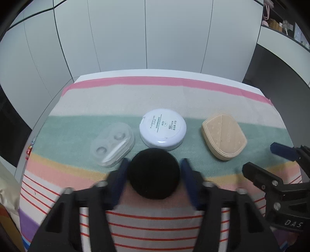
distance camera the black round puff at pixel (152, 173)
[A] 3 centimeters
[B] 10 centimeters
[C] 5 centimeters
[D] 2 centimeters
B
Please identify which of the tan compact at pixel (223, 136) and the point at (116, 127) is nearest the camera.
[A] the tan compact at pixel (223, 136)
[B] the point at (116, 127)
A
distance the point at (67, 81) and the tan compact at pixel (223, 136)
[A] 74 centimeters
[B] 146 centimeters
B
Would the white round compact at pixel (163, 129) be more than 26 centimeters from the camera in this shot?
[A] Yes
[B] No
B
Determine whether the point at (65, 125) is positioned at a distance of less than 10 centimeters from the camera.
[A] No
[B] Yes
A
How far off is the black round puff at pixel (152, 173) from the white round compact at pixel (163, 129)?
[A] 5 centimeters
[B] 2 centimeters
A
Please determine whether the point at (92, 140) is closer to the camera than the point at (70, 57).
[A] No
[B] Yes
B
